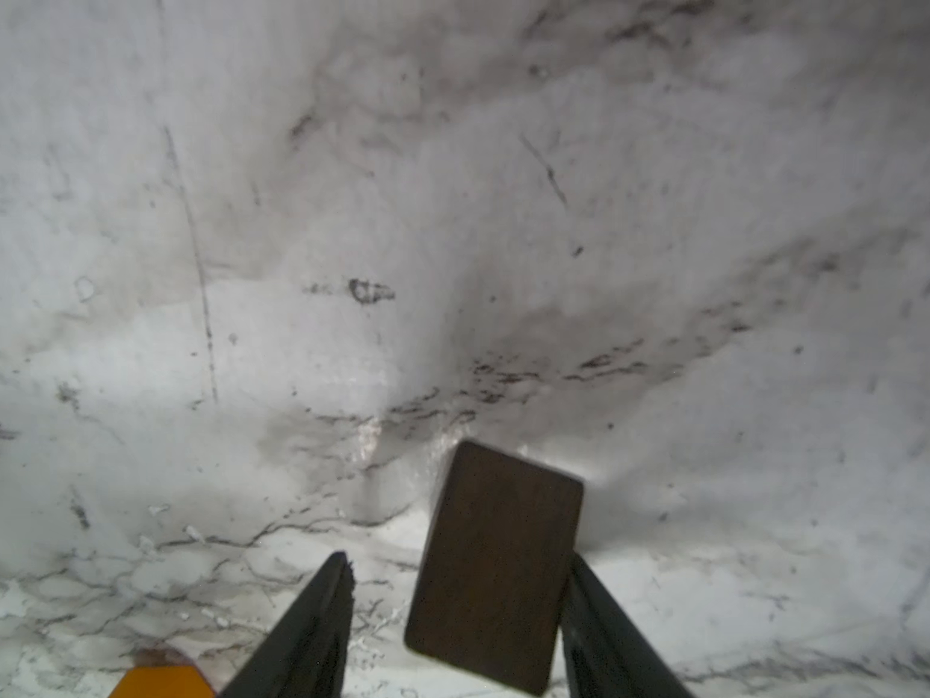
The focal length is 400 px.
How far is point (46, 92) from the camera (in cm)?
7.3
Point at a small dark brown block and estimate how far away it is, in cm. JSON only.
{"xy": [499, 548], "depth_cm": 8.5}
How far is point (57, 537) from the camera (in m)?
0.125
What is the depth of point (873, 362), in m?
0.072
